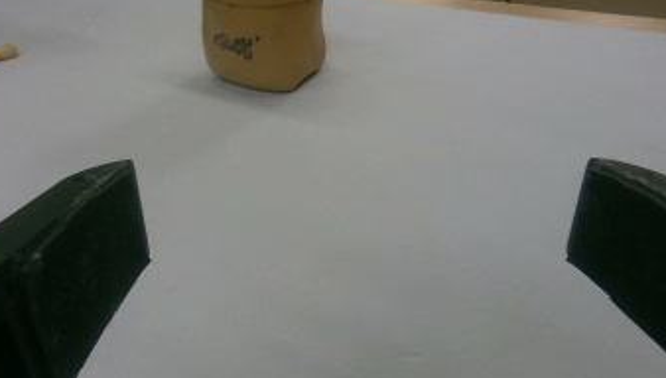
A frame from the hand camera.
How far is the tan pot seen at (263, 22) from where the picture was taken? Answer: 25.8 centimeters
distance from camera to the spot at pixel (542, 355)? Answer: 14.1 centimeters
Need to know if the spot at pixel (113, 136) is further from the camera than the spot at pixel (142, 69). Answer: no
